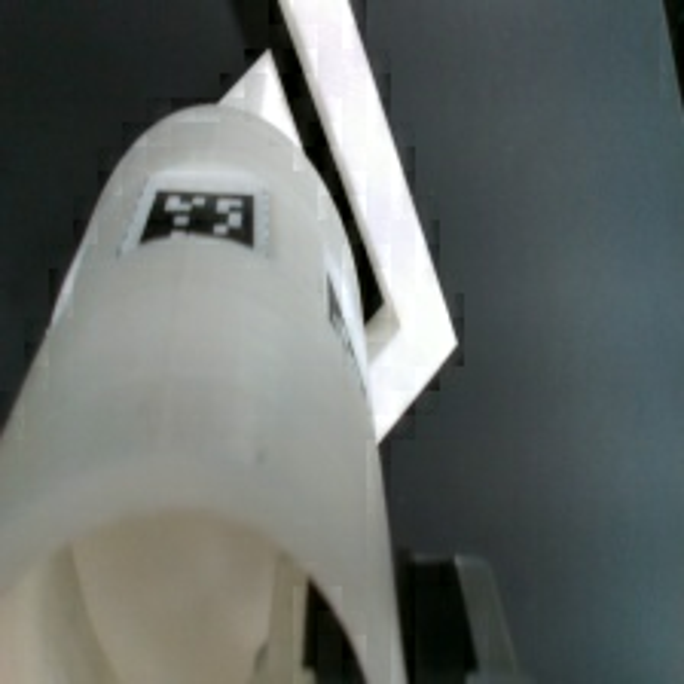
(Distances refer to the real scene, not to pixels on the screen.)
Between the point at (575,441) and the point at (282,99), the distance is 8 inches.
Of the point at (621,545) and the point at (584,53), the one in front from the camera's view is the point at (584,53).
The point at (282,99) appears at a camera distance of 8 inches.
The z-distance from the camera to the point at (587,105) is 10 inches.
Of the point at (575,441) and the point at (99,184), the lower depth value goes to the point at (99,184).
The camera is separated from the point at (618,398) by 11 inches.
